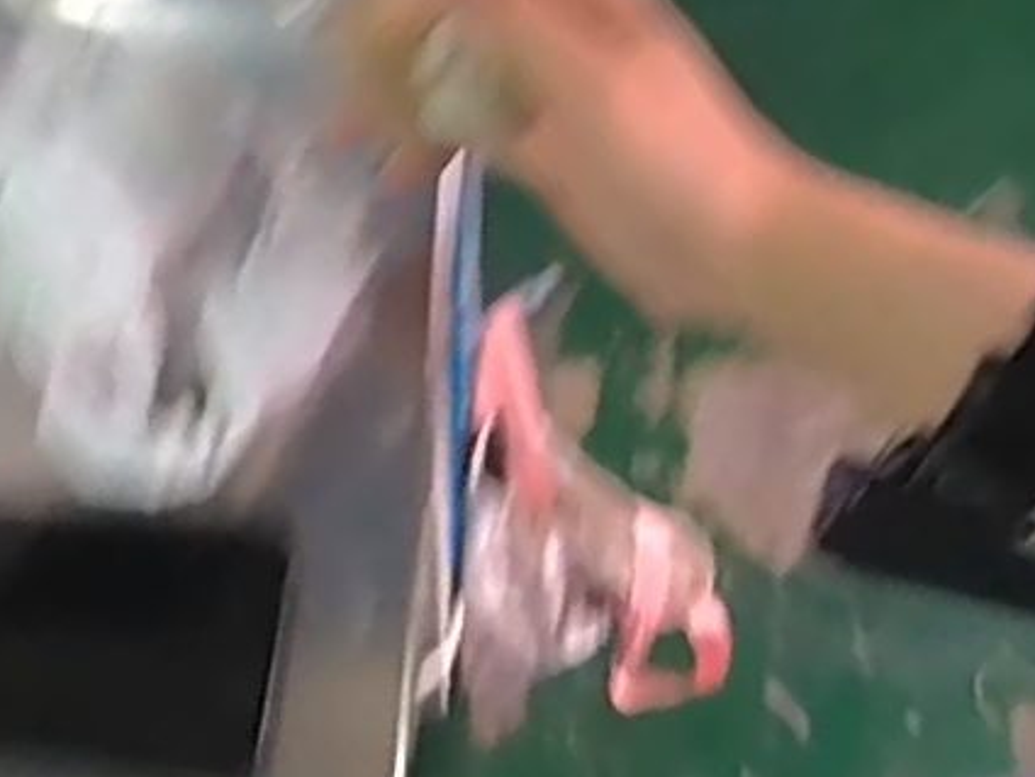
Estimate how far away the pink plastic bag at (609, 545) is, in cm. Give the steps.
Edges: (509, 292), (581, 663)
Physical size ≈ 25.5 cm
Size in the image = sqrt((581 - 509)^2 + (663 - 292)^2) = 378 px
Focal length ≈ 1400 px
Distance from the camera = focal length * physical size / size in the image = 1400 * 25.5 / 378 = 94.4 cm
